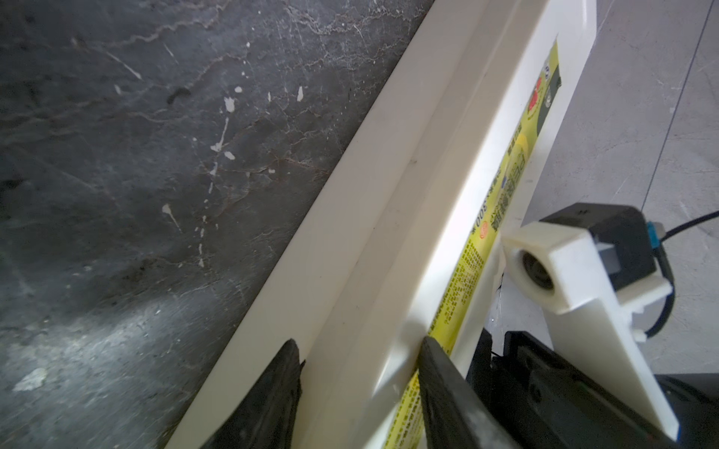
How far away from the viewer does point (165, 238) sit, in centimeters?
10.0

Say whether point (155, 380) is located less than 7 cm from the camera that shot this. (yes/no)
no

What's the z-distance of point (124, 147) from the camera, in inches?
3.4

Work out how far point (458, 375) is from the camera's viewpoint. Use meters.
0.075

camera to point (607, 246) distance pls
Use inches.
3.6

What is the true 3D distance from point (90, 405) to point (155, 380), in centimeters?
1.9

